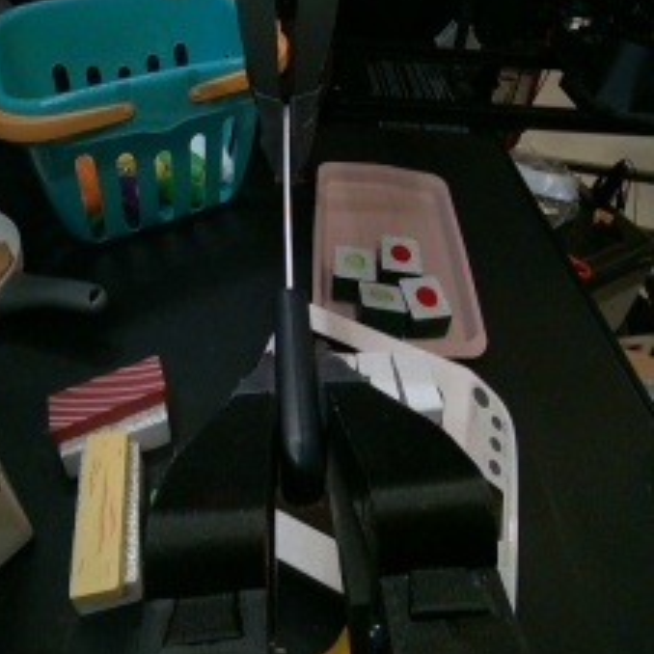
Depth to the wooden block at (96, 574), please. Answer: Around 22.0 cm.
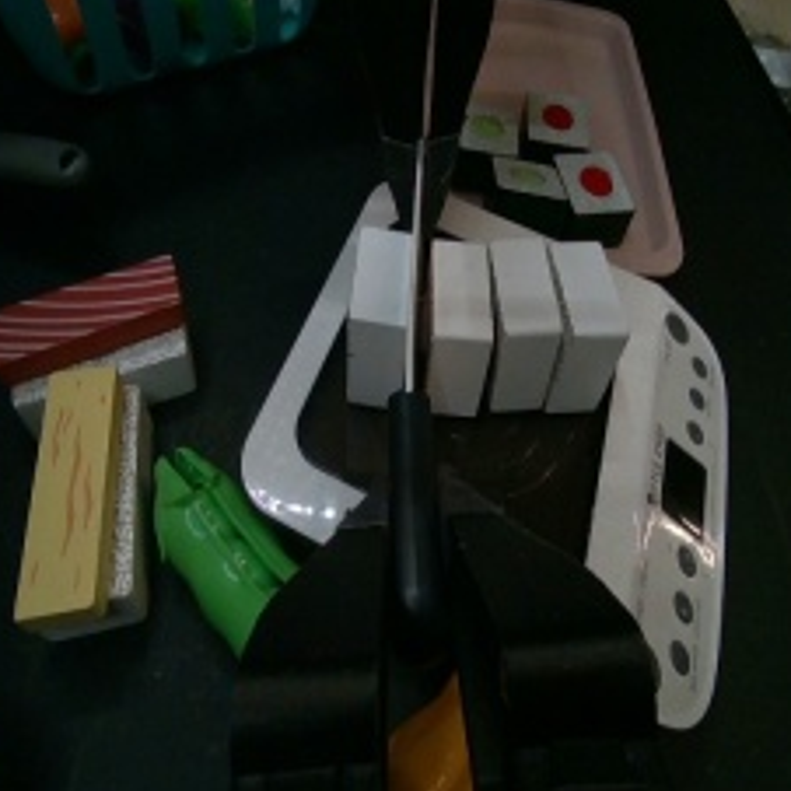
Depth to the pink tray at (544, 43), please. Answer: Around 36.6 cm.
